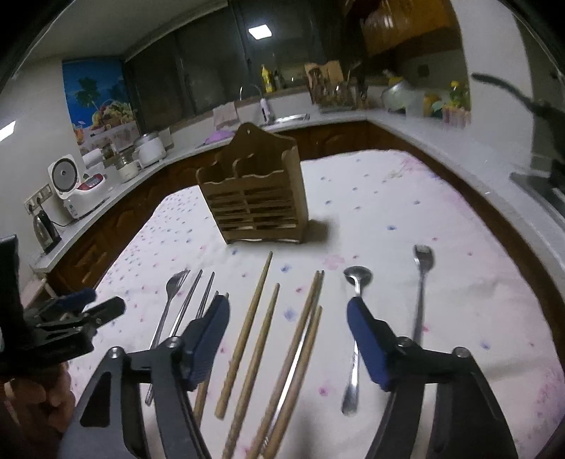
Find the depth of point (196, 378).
0.065 m

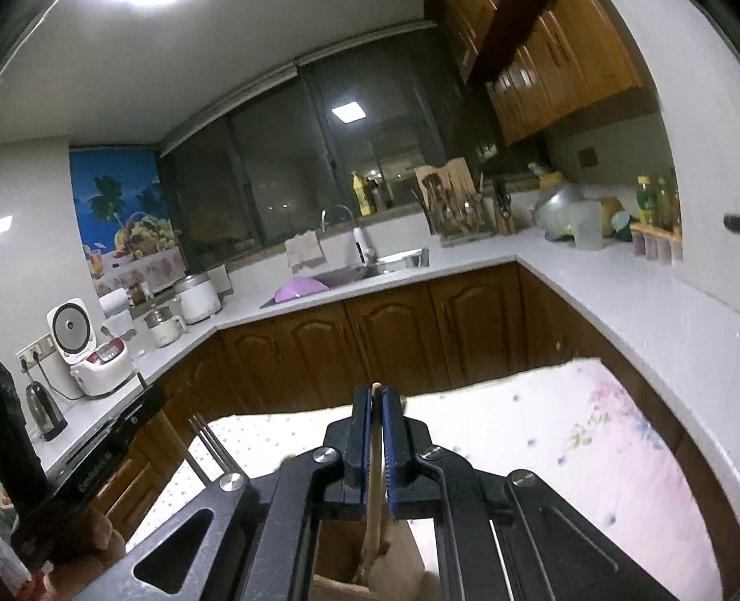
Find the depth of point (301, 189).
1.823 m

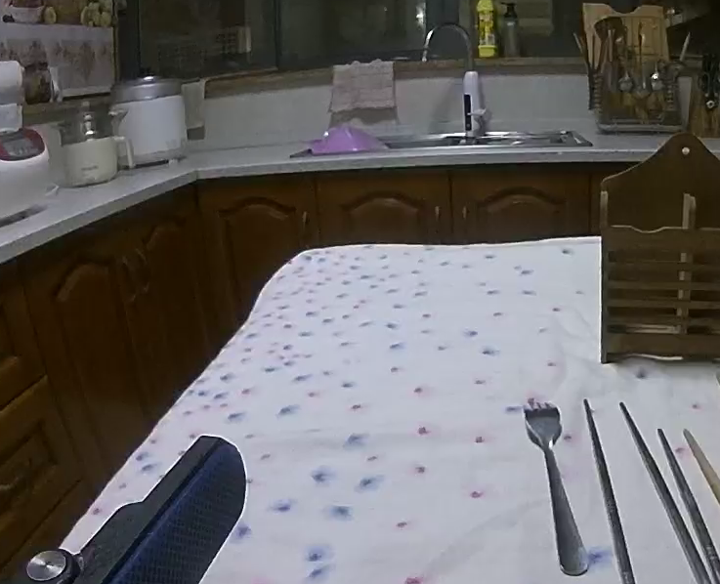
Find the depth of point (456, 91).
1.909 m

